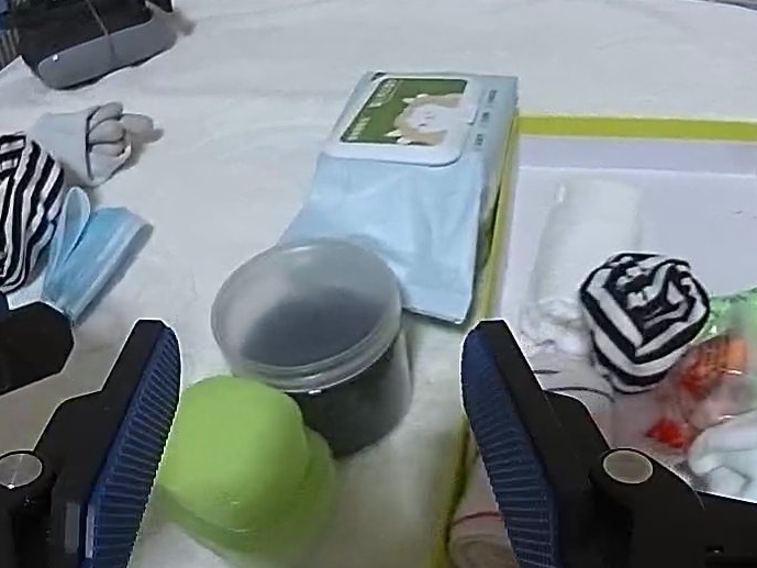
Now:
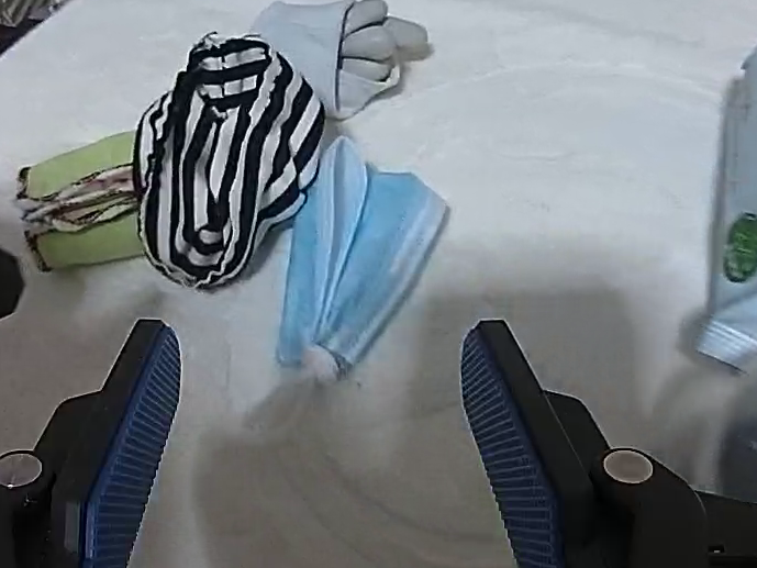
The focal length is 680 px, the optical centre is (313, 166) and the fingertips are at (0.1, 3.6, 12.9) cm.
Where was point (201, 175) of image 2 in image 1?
out of view
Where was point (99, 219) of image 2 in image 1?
out of view
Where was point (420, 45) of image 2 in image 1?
[147, 130]
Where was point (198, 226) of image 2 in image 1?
out of view
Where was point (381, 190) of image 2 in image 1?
[99, 217]
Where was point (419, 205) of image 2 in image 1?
[120, 223]
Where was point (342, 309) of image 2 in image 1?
[61, 291]
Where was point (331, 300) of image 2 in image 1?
[57, 287]
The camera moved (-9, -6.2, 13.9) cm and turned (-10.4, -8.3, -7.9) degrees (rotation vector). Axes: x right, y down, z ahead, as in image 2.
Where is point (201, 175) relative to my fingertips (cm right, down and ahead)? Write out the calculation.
Same point in image 1: out of view, so can't triangulate
Depth ≈ 23.8 cm
Right of the camera = (x - centre x) · depth / focal length = (201 - 313) · 23.8 / 680 = -3.9 cm
Down from the camera = (y - centre y) · depth / focal length = (175 - 166) · 23.8 / 680 = 0.3 cm
Offset = (right, down, depth) - fingertips = (-3.9, 0.3, 23.8) - (0.1, 3.6, 12.9) = (-4.0, -3.3, 10.9) cm
Would closing now pinch that exact spot? no
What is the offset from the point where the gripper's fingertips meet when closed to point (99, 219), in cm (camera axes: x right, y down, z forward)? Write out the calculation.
Same point in image 1: out of view, so can't triangulate
Depth ≈ 25.3 cm
Right of the camera ≈ -8.3 cm
Down from the camera ≈ 2.0 cm
Offset = (right, down, depth) - fingertips = (-8.3, 2.0, 25.3) - (0.1, 3.6, 12.9) = (-8.4, -1.6, 12.4) cm
Would closing now pinch that exact spot? no
